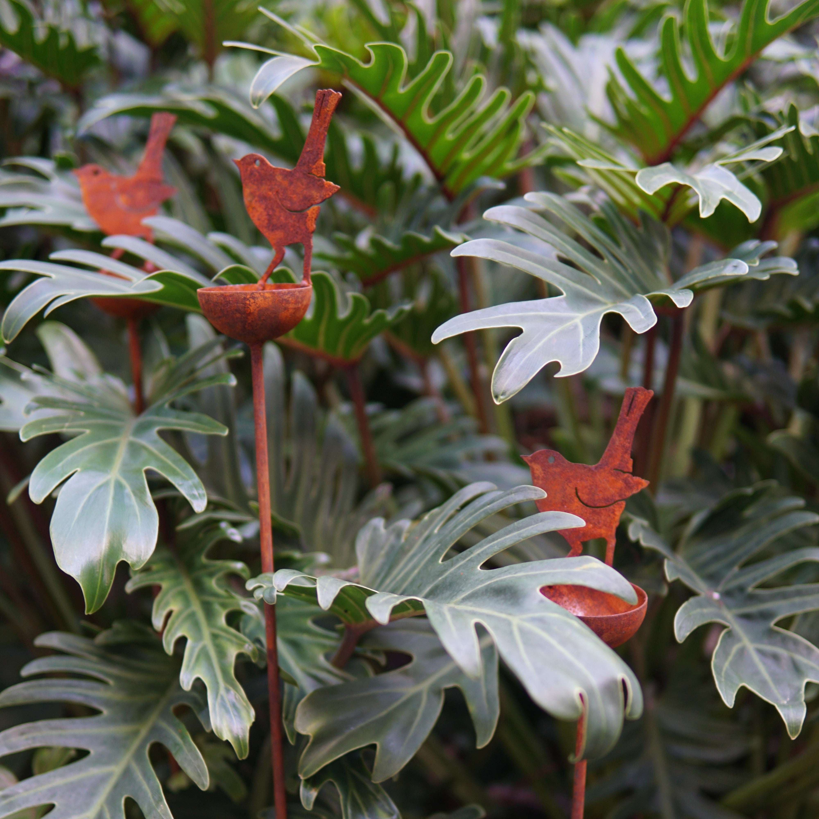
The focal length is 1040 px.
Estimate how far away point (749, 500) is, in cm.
85.4
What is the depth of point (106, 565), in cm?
64.6
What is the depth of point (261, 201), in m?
0.663
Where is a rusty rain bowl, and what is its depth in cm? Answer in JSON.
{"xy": [256, 309], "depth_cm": 63.3}
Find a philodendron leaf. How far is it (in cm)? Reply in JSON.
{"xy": [483, 601], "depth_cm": 60.1}
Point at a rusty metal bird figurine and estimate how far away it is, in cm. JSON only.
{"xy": [291, 189], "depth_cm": 66.0}
